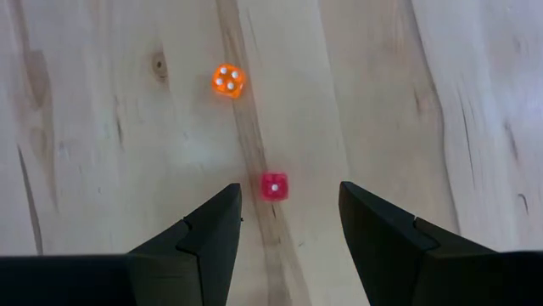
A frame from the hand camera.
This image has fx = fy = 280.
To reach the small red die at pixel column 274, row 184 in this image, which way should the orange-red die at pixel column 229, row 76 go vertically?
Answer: down
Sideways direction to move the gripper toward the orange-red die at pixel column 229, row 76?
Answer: left
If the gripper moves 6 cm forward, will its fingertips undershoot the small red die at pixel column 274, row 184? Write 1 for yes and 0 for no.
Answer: 0
